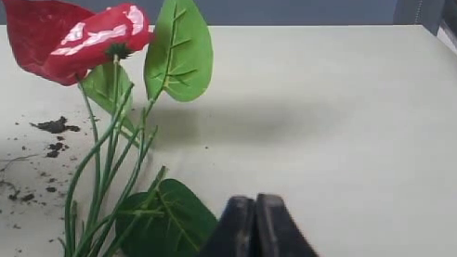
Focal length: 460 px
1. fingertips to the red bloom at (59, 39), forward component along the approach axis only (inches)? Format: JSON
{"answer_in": 13.6}
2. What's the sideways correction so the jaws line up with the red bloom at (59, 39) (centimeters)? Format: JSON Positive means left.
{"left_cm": 18.9}
